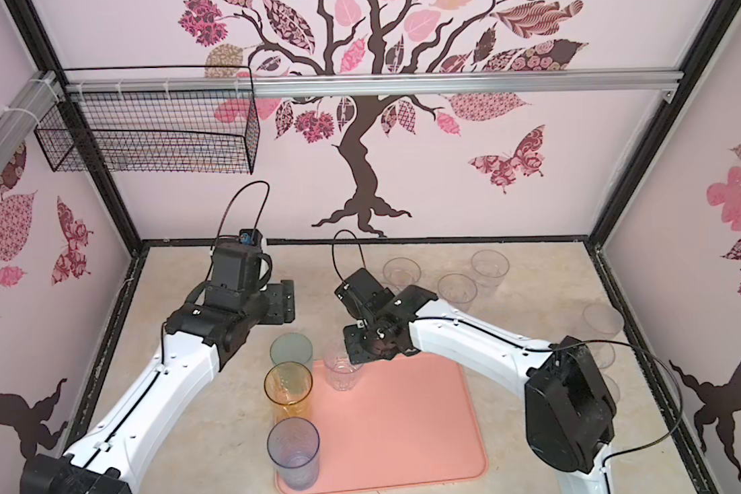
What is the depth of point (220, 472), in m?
0.877
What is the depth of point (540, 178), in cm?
116.2
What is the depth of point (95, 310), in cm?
107.6
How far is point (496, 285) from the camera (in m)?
1.090
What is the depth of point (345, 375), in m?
0.975
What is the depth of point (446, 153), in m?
1.099
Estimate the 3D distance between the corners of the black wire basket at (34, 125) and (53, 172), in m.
0.082
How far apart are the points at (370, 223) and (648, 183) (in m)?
0.640
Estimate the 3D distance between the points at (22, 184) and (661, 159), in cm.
125.3
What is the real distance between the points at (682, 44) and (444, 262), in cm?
62.1
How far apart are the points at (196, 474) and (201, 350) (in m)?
0.436
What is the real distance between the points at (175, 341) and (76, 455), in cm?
15.4
